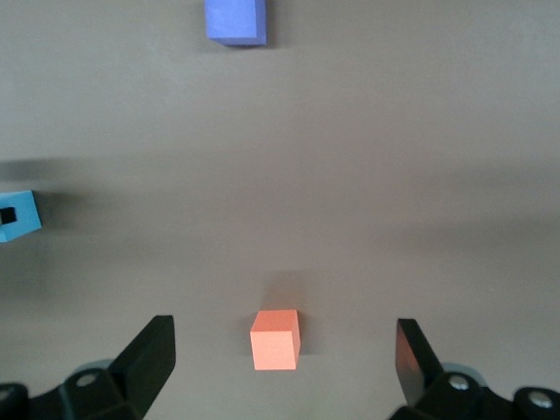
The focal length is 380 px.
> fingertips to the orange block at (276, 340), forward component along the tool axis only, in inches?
Estimated 13.5 in.
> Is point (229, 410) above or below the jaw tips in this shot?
In the shot, point (229, 410) is below the jaw tips.
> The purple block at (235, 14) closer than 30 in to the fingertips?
Yes
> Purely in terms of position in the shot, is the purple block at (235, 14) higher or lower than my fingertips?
The purple block at (235, 14) is higher in the shot.
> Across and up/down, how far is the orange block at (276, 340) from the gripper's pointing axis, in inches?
Go 1.5 in to the left and 7.7 in down.
